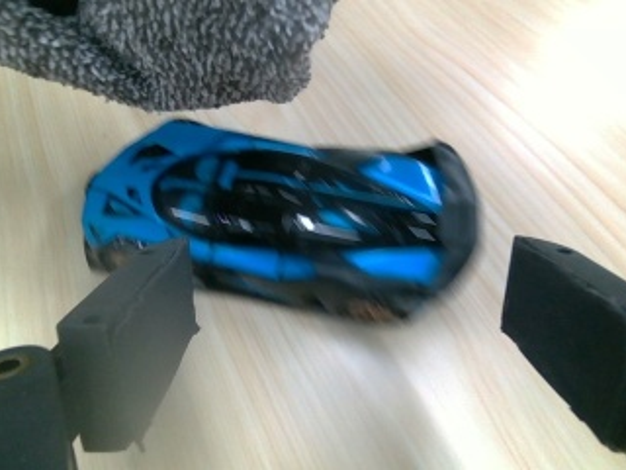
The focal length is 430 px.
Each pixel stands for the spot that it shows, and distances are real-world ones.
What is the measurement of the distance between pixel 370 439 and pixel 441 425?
0.080 feet

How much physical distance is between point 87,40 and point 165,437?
4.68 inches

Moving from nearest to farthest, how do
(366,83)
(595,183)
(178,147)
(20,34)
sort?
(20,34) → (178,147) → (595,183) → (366,83)

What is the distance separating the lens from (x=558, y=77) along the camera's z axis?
24.0 centimetres

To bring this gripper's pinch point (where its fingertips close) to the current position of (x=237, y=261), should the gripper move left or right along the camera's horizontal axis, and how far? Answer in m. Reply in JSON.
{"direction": "left", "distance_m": 0.035}

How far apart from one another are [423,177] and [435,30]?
5.95 inches

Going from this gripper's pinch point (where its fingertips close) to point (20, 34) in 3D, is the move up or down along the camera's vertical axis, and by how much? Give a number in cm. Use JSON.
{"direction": "up", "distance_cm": 5.1}

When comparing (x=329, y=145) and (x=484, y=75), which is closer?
(x=329, y=145)

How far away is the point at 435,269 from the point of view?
142 mm

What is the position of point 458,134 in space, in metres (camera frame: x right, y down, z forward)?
(0.074, -0.051, 0.214)

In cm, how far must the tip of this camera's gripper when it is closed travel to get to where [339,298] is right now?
4.0

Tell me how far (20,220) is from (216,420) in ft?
0.405

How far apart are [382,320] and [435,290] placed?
0.078ft

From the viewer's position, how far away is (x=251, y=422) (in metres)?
0.142

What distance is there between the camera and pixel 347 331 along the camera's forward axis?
0.159 meters

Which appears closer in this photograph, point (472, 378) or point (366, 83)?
point (472, 378)

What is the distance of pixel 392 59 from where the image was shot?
0.804ft

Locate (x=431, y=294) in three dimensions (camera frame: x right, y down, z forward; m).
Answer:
(0.039, 0.020, 0.142)

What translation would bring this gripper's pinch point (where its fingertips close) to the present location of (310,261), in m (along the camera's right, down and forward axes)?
(-0.010, 0.003, 0.033)

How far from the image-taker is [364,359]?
0.154 meters

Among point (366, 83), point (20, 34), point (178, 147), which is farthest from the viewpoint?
point (366, 83)

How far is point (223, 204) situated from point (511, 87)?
0.585 feet

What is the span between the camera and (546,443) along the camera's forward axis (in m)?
0.140

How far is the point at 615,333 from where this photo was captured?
68 mm

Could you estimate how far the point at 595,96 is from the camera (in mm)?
232

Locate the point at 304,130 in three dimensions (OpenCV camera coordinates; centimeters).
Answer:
(-0.4, -5.3, 21.4)

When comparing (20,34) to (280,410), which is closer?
(20,34)
